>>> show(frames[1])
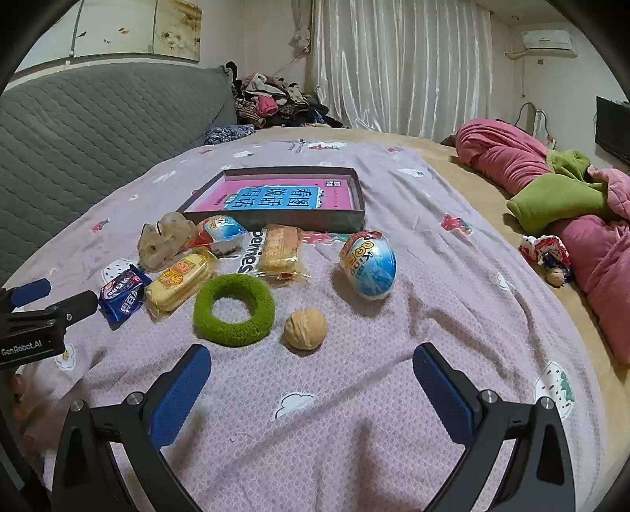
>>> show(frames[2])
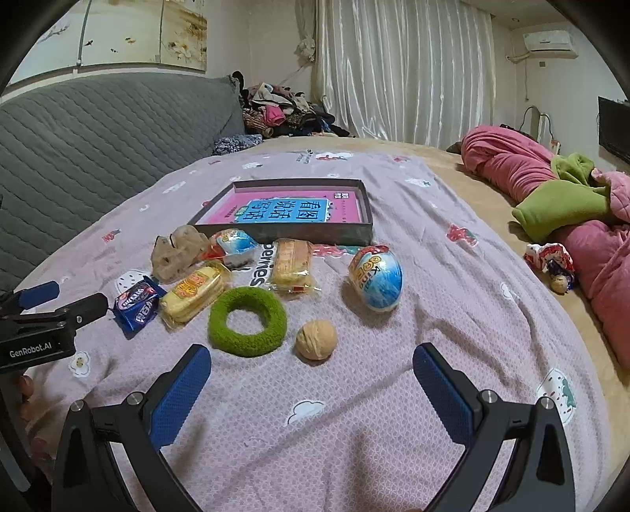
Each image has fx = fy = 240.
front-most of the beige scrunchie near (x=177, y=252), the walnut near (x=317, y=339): The walnut
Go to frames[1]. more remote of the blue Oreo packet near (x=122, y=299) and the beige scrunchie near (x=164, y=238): The beige scrunchie
